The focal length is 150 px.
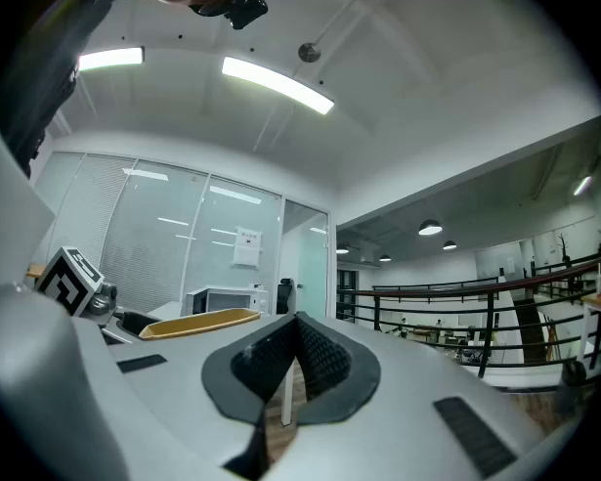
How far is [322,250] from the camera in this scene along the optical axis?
2.53m

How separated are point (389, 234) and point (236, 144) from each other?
5588mm

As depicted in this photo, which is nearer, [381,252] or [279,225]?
[279,225]

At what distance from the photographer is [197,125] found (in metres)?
1.67

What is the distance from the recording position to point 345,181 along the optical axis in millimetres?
2659

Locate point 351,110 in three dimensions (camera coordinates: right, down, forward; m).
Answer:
(0.828, -2.089, 1.878)

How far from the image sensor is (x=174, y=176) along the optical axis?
1.45 m

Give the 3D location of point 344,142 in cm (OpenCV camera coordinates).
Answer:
(83.6, -185.5, 244.8)

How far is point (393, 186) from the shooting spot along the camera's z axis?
176.5cm

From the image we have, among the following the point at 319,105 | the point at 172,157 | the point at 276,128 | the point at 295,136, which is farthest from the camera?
the point at 295,136

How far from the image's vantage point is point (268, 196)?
2.09m

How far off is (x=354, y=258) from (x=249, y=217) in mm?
4395

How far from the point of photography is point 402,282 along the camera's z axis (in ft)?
16.81

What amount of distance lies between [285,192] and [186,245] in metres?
1.57

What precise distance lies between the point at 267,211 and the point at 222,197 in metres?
0.63

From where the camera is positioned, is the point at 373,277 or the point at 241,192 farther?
the point at 373,277

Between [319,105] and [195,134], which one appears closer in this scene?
[319,105]

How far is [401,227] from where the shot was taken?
465.7 centimetres

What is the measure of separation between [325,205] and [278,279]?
1553 millimetres

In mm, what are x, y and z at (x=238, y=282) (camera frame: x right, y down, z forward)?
(-730, 494, 1646)

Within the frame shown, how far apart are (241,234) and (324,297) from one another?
158.3 centimetres

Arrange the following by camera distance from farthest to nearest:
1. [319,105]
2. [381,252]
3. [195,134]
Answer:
[381,252]
[195,134]
[319,105]

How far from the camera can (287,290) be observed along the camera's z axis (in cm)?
308.7
